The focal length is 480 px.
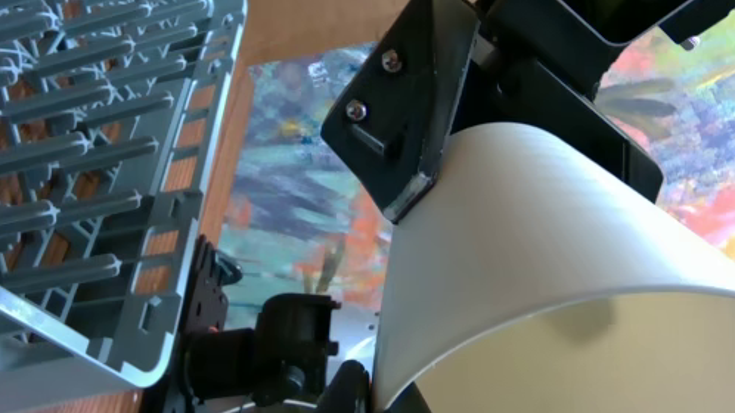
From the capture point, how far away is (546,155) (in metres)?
0.11

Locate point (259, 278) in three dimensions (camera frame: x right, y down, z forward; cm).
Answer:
(-27.8, 18.4, 123.1)

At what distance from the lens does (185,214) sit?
37.3 cm

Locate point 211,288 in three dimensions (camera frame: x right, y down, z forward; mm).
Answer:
(-166, 88, 513)

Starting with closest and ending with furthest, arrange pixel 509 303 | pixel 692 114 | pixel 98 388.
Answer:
1. pixel 509 303
2. pixel 98 388
3. pixel 692 114

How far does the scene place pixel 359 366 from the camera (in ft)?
0.29

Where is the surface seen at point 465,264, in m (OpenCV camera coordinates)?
(0.017, 0.010, 0.085)

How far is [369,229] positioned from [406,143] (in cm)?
101.5

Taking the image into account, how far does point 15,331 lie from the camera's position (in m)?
0.21

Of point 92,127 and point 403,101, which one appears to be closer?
point 403,101

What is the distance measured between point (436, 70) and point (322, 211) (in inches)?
38.15

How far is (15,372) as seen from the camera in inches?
9.69

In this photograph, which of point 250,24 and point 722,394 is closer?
point 722,394

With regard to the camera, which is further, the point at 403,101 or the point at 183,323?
the point at 183,323

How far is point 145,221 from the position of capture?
14.63 inches

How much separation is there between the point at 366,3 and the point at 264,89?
23.2 cm

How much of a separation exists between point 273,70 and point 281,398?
58.4 cm

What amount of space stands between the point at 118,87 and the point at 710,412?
466 mm

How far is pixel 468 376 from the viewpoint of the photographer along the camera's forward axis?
126 mm

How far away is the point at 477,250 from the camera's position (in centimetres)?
8.6

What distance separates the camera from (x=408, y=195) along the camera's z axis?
0.12 m

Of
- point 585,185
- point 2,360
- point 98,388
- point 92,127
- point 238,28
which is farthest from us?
point 238,28

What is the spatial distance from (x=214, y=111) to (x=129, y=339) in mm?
227
